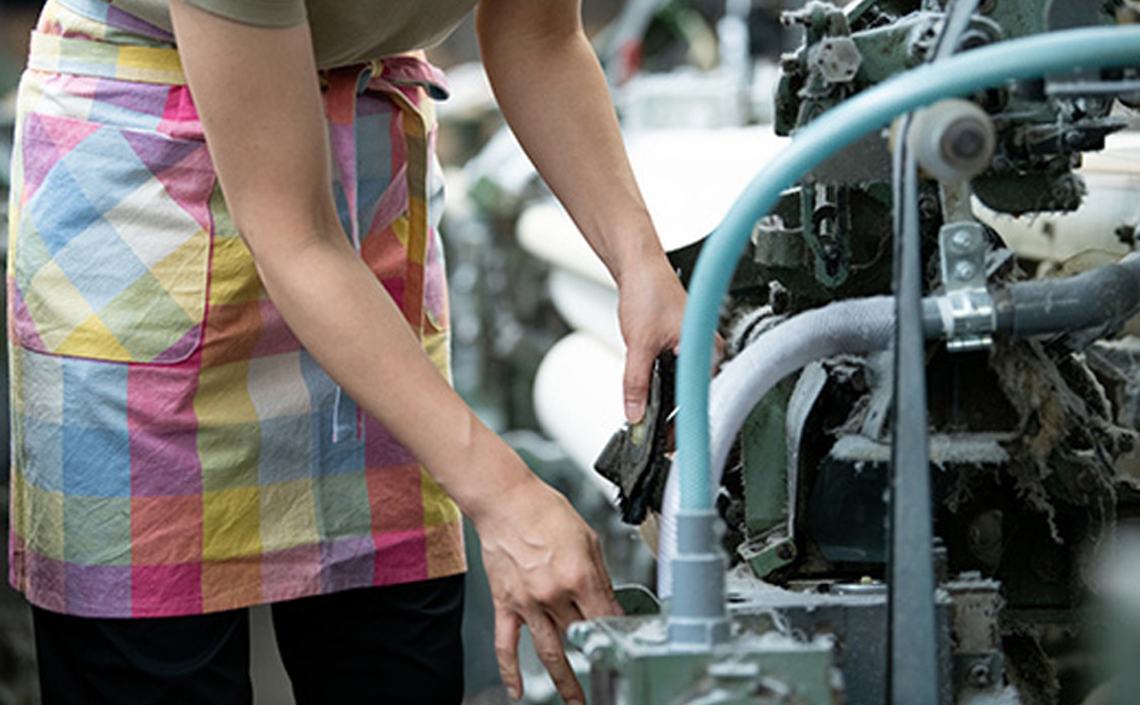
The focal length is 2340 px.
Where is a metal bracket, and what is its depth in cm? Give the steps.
Location: (965, 288)
Edges: (959, 222), (971, 349)
Apparent span = √((971 - 959)² + (349 - 222)²) = 128 px
Real span ≈ 7.8 cm
Depth = focal length × real span / apparent span = 2340 × 7.8 / 128 = 142.6 cm
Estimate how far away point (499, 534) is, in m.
1.506
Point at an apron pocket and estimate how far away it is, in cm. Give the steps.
Location: (110, 241)
Edges: (96, 124), (124, 361)
Apparent span = √((124 - 96)² + (361 - 124)²) = 239 px
Real span ≈ 18.0 cm
Depth = focal length × real span / apparent span = 2340 × 18.0 / 239 = 176.2 cm
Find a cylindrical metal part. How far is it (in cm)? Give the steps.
Location: (952, 140)
Edges: (908, 134), (995, 145)
Apparent span = √((995 - 908)² + (145 - 134)²) = 88 px
Real span ≈ 5.0 cm
Depth = focal length × real span / apparent span = 2340 × 5.0 / 88 = 133.0 cm
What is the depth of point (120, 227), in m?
1.761
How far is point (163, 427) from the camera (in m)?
1.776
